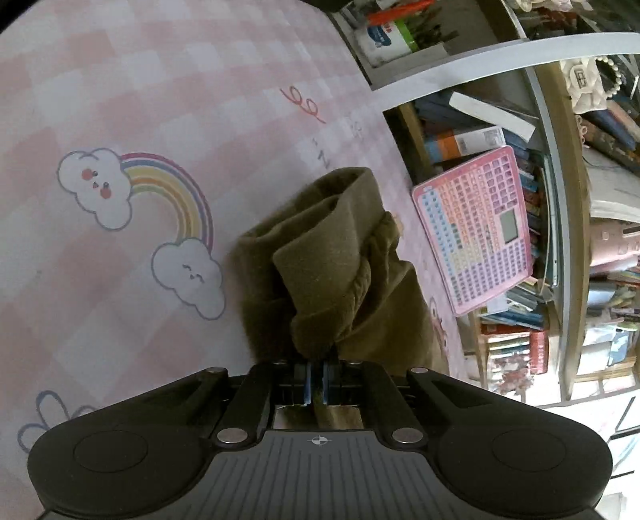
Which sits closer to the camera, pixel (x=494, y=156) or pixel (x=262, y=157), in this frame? Pixel (x=262, y=157).
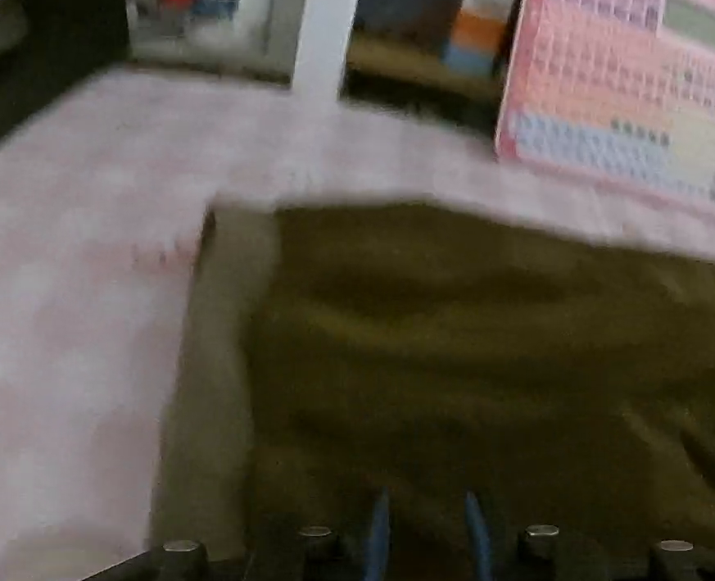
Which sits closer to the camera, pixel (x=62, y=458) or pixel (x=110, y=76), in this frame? Pixel (x=62, y=458).
